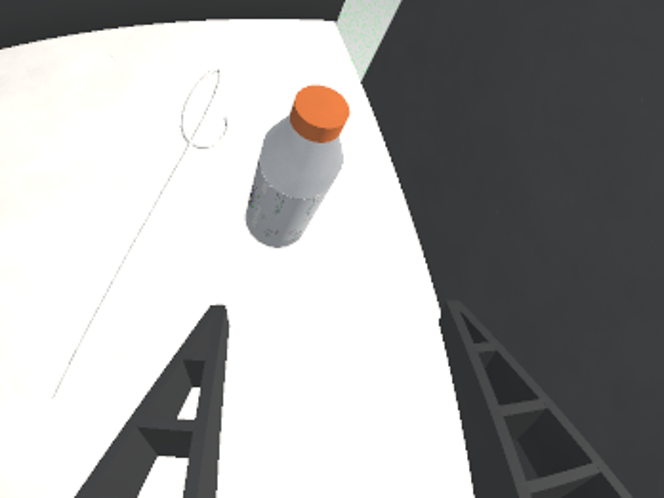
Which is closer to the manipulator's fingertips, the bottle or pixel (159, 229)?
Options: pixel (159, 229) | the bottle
the bottle
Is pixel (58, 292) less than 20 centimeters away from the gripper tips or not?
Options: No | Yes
No
